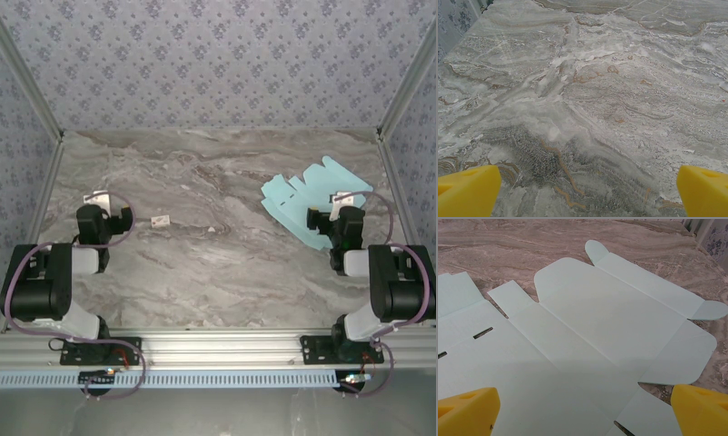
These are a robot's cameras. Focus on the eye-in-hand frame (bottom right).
### If the end effector travels 9.7 inches straight along where it's pointed, does it stop short of the paper box near (587, 332)?
[1] Yes
[2] No
2

